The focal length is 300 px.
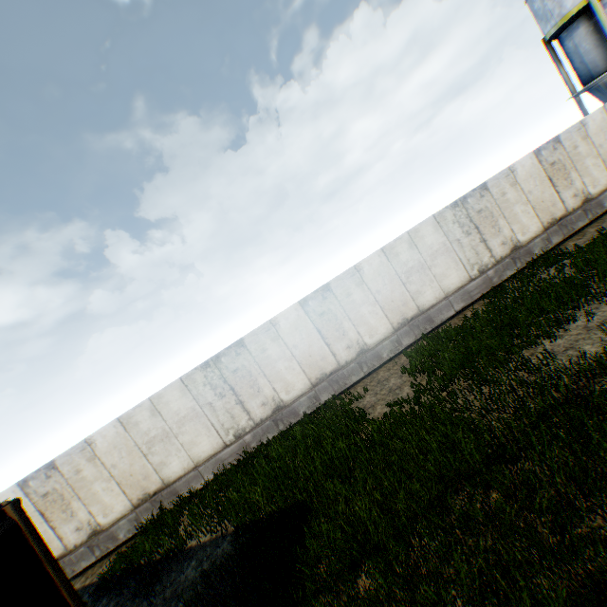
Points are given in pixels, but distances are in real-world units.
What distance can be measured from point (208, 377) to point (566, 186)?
15757 millimetres

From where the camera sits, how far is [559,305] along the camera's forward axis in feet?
25.5

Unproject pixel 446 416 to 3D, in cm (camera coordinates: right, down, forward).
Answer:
(298, 236, 633)

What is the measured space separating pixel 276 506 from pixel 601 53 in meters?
32.2

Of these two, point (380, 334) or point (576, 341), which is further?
point (380, 334)

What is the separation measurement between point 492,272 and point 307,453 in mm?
9647

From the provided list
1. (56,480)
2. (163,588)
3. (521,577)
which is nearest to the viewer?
(521,577)

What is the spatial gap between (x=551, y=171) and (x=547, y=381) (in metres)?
10.7

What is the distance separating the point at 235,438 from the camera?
1076cm

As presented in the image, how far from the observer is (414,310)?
37.6 feet

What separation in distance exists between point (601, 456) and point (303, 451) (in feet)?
20.7

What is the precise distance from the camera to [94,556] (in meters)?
10.2

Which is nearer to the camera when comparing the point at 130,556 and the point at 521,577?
the point at 521,577

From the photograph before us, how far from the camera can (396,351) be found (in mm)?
11359

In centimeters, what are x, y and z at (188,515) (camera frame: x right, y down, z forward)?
(-325, 597, 855)

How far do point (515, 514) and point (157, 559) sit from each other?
917 cm

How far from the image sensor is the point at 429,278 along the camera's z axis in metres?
11.5

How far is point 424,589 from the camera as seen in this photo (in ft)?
12.8

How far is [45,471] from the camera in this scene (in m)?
10.1

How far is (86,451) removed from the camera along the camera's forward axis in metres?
10.2

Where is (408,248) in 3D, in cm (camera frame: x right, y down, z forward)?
(395, -209, 1143)

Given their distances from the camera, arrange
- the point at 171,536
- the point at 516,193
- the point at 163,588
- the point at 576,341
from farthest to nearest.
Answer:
the point at 516,193 > the point at 171,536 > the point at 163,588 > the point at 576,341

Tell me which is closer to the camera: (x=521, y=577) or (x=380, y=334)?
(x=521, y=577)
